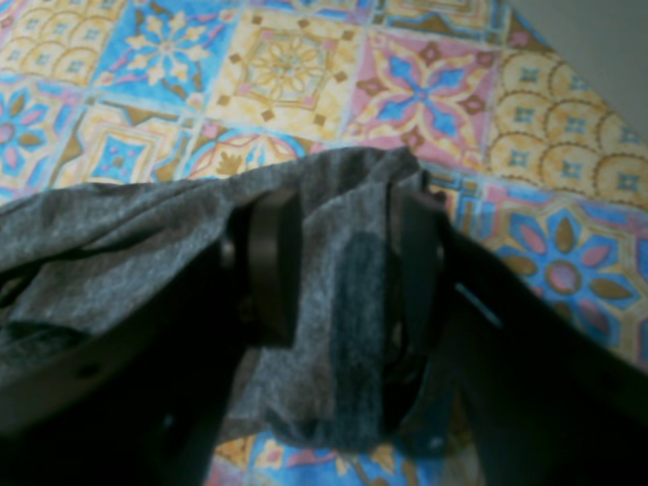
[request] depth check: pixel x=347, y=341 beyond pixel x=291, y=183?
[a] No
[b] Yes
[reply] [a] No
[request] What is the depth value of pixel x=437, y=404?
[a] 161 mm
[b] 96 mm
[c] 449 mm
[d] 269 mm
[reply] [a] 161 mm
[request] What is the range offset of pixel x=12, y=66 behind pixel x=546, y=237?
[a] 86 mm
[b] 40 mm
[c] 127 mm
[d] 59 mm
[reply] [a] 86 mm
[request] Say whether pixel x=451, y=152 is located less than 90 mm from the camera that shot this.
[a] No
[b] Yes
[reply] [a] No
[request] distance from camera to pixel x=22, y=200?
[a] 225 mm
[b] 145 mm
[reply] [a] 225 mm
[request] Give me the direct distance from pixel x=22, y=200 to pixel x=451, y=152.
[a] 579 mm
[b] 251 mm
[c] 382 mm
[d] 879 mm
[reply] [b] 251 mm
